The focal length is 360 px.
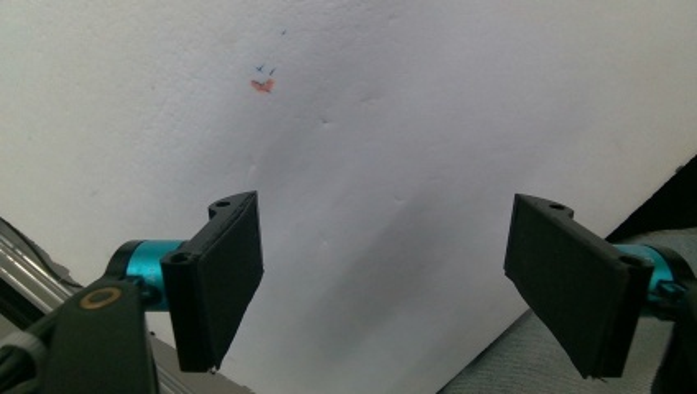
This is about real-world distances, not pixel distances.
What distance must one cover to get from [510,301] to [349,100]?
104 millimetres

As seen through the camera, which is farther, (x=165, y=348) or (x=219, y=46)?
(x=165, y=348)

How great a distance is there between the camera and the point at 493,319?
5.81 inches

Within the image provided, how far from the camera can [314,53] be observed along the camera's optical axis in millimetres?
135

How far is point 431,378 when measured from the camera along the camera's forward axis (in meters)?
0.16

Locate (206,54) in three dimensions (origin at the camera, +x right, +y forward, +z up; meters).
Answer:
(-0.056, 0.140, 0.056)

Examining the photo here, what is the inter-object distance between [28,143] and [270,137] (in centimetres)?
11.1

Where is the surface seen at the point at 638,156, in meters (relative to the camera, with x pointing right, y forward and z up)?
(0.107, 0.129, 0.014)

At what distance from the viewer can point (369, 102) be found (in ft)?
0.45

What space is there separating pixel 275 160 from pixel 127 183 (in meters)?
0.07

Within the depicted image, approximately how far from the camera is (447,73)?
0.430ft

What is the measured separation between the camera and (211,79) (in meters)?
0.14

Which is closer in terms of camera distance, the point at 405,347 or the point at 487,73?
the point at 487,73

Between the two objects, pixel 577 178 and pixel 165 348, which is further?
pixel 165 348

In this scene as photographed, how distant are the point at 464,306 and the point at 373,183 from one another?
64 mm

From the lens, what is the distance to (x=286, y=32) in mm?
135

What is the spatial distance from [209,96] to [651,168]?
0.559 feet

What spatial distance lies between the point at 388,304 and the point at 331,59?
0.335ft

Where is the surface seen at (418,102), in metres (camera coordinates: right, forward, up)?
(0.027, 0.134, 0.035)

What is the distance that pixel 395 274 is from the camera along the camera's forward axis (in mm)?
148

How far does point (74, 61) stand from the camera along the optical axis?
147 mm
